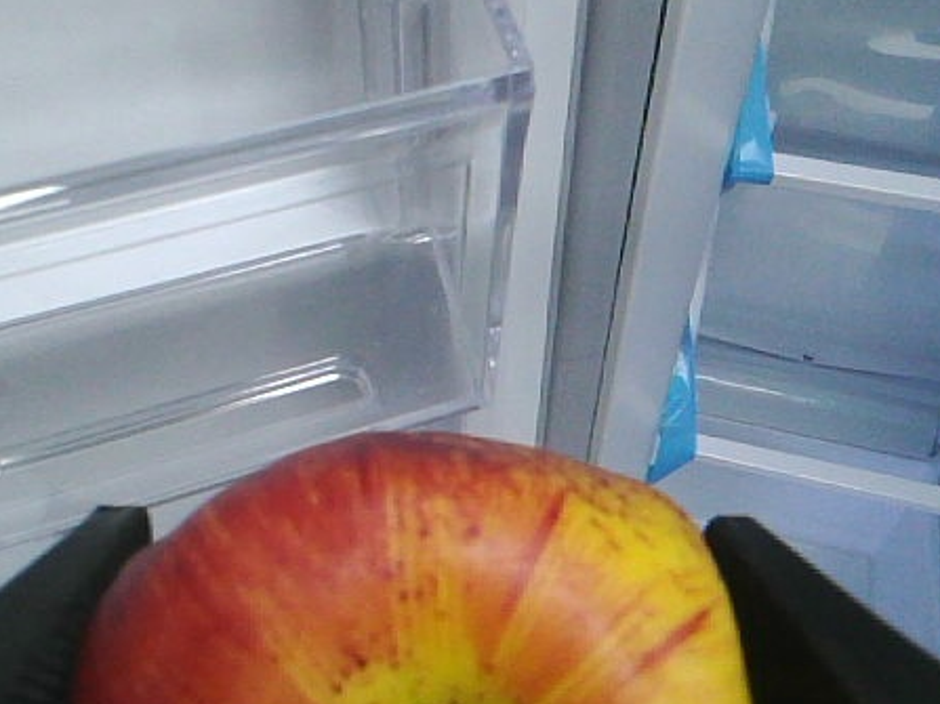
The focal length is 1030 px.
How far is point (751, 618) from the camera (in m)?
0.098
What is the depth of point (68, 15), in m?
0.214
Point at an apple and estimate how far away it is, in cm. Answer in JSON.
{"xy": [421, 646], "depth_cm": 9.0}
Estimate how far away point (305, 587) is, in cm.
9.1
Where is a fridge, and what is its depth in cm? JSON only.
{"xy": [184, 173], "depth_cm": 22.6}
